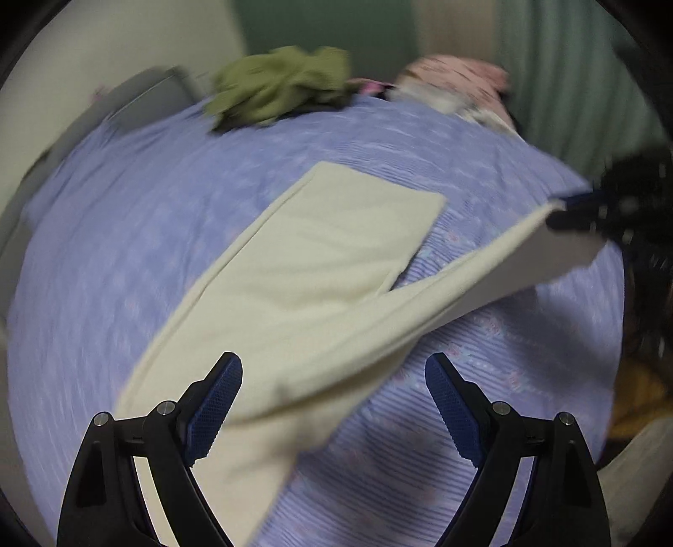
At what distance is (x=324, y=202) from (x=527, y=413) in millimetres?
392

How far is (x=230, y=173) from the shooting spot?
46.6 cm

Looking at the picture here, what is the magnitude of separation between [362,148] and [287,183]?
6.44 inches

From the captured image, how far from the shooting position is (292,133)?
519mm

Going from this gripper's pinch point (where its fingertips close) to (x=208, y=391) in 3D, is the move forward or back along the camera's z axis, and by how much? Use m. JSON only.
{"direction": "back", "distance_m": 0.051}

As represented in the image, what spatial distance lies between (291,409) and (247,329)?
0.105 metres

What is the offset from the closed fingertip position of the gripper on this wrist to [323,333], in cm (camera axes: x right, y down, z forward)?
(-0.9, 1.6, 14.1)

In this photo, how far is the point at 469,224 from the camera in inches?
12.98

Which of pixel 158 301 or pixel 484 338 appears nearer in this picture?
pixel 484 338

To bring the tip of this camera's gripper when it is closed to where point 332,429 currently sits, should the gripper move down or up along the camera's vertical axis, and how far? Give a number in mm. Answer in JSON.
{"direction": "down", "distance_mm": 103}

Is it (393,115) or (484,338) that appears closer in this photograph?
(484,338)

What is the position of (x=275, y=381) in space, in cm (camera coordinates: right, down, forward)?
(-5.8, 9.6, 24.4)

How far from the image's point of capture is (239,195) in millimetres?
420

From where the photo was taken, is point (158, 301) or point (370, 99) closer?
point (158, 301)

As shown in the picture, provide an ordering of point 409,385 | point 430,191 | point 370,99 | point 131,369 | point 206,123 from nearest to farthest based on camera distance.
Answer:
point 409,385 → point 131,369 → point 430,191 → point 370,99 → point 206,123

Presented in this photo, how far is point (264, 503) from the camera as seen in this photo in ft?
0.585

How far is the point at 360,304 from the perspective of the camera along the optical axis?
11.10 inches

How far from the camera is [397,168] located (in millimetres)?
406

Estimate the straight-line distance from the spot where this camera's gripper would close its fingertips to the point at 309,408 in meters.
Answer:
0.133

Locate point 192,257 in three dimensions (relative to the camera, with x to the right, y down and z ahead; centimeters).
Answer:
(-22.0, -4.5, 36.0)

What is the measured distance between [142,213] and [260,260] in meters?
0.371

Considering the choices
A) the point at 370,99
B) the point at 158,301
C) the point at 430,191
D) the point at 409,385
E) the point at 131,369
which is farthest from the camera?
the point at 370,99

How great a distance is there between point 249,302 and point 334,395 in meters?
0.148

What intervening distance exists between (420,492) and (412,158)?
494mm

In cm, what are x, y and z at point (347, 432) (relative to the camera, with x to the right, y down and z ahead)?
(1.4, 14.0, 22.1)

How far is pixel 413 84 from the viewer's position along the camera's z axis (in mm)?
639

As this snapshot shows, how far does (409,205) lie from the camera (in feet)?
1.168
